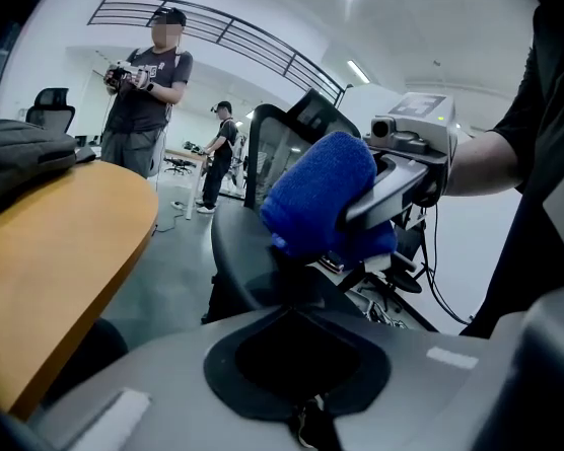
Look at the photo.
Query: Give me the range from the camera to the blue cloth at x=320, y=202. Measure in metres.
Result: 0.09
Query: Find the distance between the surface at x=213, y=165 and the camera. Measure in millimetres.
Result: 2019
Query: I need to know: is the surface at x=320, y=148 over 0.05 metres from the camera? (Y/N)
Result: Y.
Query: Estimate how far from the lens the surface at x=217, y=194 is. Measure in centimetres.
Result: 223
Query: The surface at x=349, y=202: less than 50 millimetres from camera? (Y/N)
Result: N.
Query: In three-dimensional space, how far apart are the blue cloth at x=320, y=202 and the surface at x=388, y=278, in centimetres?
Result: 180
